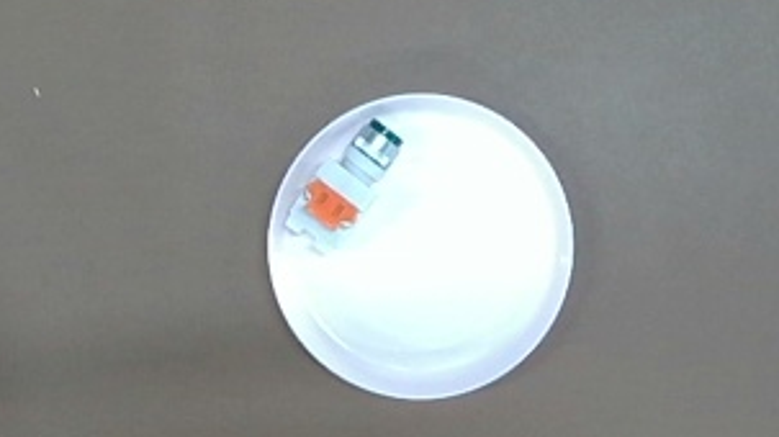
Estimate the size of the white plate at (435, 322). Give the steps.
True size: about 18.5 cm
Edge pixels: (268, 246), (572, 246)
Size in pixels = 572 - 268 = 304 px
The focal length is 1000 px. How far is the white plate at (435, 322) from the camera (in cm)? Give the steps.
Distance = focal length * true size / size in pixels = 1000 * 18.5 / 304 = 60.9 cm
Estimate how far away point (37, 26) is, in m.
0.612
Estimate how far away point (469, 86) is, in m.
0.604
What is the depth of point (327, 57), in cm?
60.6
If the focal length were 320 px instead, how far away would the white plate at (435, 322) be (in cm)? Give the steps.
Distance = focal length * true size / size in pixels = 320 * 18.5 / 304 = 19.5 cm
